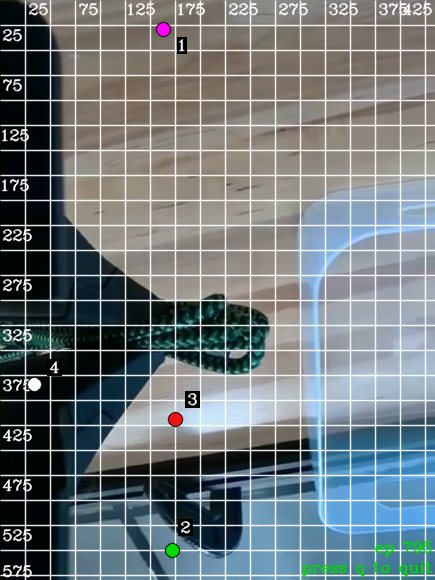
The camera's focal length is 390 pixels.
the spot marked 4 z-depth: 2.6 inches
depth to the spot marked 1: 7.3 inches
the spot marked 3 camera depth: 12.1 inches
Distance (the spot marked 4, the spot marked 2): 93.3 inches
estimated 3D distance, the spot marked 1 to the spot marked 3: 10.1 inches
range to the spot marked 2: 78.8 inches
